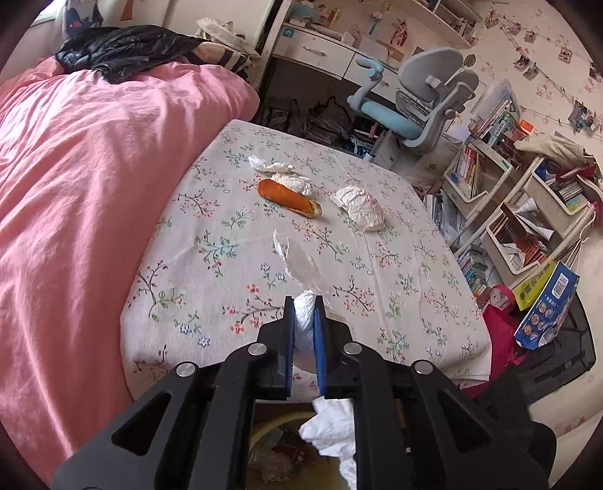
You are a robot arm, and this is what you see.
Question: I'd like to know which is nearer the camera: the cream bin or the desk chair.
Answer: It's the cream bin.

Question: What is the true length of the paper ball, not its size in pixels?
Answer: I'd guess 9.1 cm.

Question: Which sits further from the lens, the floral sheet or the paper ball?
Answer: The paper ball, it's more distant.

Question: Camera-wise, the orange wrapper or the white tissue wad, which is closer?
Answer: Closer: the white tissue wad

